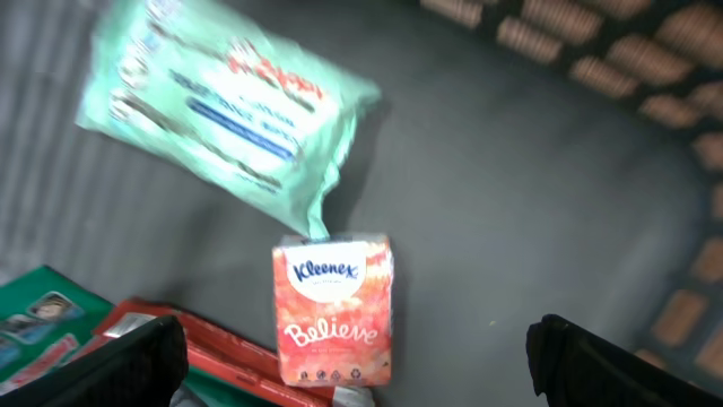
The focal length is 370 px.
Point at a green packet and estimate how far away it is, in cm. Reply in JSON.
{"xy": [209, 92], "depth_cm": 15.0}
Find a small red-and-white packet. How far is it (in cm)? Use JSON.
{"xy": [334, 273], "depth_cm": 16.9}
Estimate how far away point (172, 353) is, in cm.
9.0
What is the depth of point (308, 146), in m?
0.154
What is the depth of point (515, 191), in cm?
18.2
